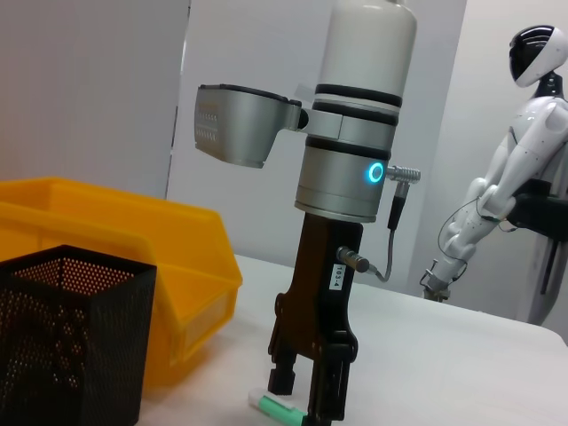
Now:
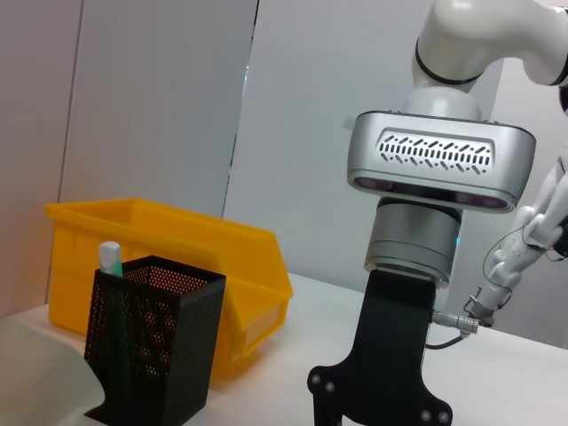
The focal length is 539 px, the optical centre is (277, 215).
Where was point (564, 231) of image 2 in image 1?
[518, 201]
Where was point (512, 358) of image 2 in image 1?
[480, 338]
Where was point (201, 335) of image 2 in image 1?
[127, 341]
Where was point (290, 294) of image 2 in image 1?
[239, 282]
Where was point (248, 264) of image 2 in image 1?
[190, 249]
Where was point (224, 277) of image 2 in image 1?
[154, 268]
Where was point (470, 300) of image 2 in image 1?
[426, 274]
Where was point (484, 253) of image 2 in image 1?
[439, 226]
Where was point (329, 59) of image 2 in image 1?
[277, 20]
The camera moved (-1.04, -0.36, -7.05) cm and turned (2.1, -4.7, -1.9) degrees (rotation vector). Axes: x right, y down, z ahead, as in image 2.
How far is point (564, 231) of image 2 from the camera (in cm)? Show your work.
In image 1: (518, 201)
Lens distortion: small
Without the rotation = (518, 201) rotated by (-2.1, 4.7, 1.9) degrees = (573, 230)
Shift in x = 573 - 564 = 9 px, too small to triangulate
Depth ~ 184.3 cm
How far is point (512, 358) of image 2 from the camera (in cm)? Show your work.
In image 1: (480, 338)
Lens distortion: small
Without the rotation = (480, 338) rotated by (-2.1, 4.7, 1.9) degrees = (530, 371)
Shift in x = 530 - 512 = 18 px
Pixels from centre = 530 - 277 = 253 px
Depth = (focal length * move right - pixels from centre * move ahead) / shift = (539 * (-1.04) - 253 * (-7.05)) / 18 = (-560.56 - (-1783.65)) / 18 = 1223.09 / 18 = 67.9 cm
